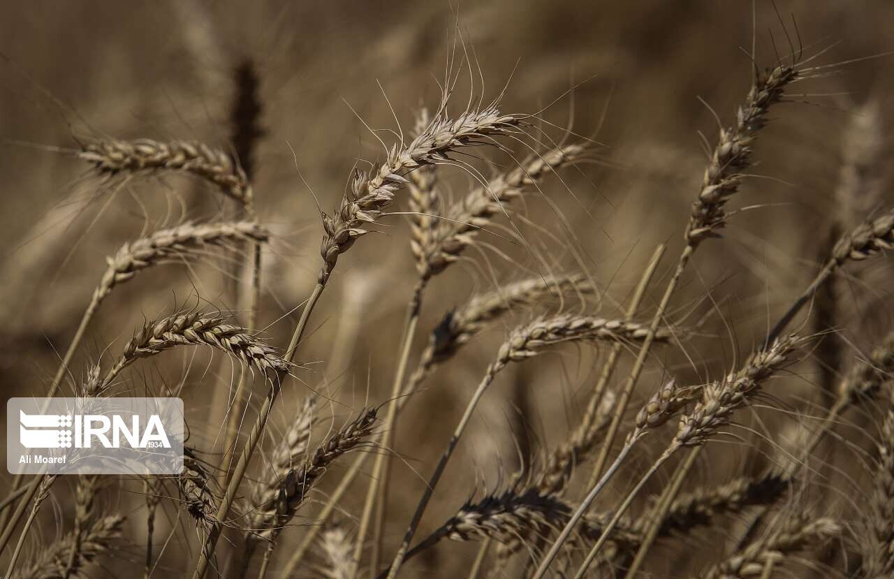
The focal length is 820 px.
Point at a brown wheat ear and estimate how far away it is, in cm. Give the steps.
Pixel: (396, 170)
Edges: (321, 246), (492, 105)
Size in pixels = sqrt((492 - 321)**2 + (246 - 105)**2) = 222 px
Physical size ~ 7.7 cm
Depth = focal length * physical size / size in pixels = 820 * 7.7 / 222 = 28.4 cm
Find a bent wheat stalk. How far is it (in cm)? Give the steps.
Pixel: (706, 217)
Edges: (538, 578), (781, 63)
Size in pixels = sqrt((781 - 538)**2 + (578 - 63)**2) = 569 px
Physical size ~ 24.1 cm
Depth = focal length * physical size / size in pixels = 820 * 24.1 / 569 = 34.7 cm
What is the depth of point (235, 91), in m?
0.53
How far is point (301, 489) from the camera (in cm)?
30.9
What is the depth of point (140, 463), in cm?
31.3
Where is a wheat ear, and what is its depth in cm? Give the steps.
Pixel: (516, 520)
Edges: (407, 554), (631, 524)
Size in pixels = sqrt((631 - 407)**2 + (554 - 524)**2) = 226 px
Physical size ~ 9.5 cm
Depth = focal length * physical size / size in pixels = 820 * 9.5 / 226 = 34.5 cm
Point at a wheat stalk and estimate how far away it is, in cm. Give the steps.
Pixel: (487, 207)
Edges: (418, 262), (573, 143)
Size in pixels = sqrt((573 - 418)**2 + (262 - 143)**2) = 195 px
Physical size ~ 9.5 cm
Depth = focal length * physical size / size in pixels = 820 * 9.5 / 195 = 39.9 cm
